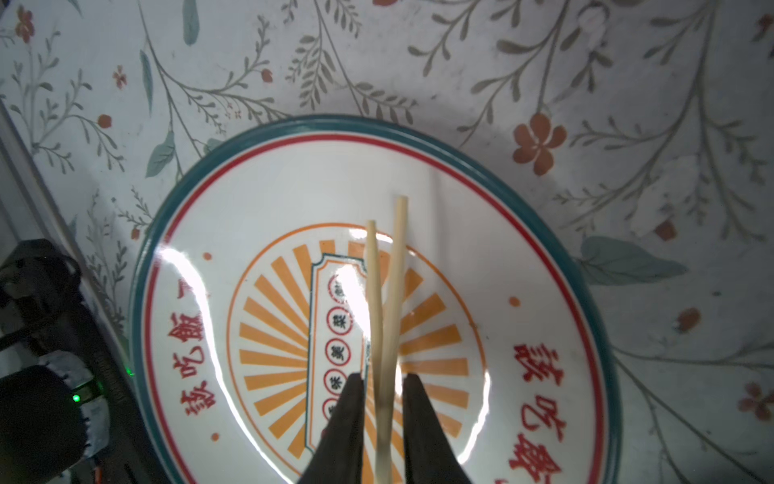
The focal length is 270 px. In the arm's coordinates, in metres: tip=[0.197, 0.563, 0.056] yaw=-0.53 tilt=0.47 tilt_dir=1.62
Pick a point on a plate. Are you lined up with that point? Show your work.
Plate: at (251, 201)
Where the gripper would land: (392, 375)
Gap right in the image ≈ -0.061 m
Gap up in the image ≈ 0.063 m
Image right, in the arm's axes = (cos(yaw), sin(yaw)) = (cos(-0.53), sin(-0.53)) = (0.863, -0.506)
Image up, in the arm's axes = (-sin(yaw), cos(yaw)) = (0.506, 0.863)
Move = gap right * image right + gap up * image up = -0.061 * (0.863, -0.506) + 0.063 * (0.506, 0.863) = (-0.021, 0.085) m
Goal = tip + move = (0.197, 0.563) + (-0.021, 0.085) = (0.176, 0.648) m
Distance to move = sqrt((-0.021)^2 + 0.085^2) = 0.088 m
Lined up (within 0.02 m)? 0.088 >= 0.02, so no
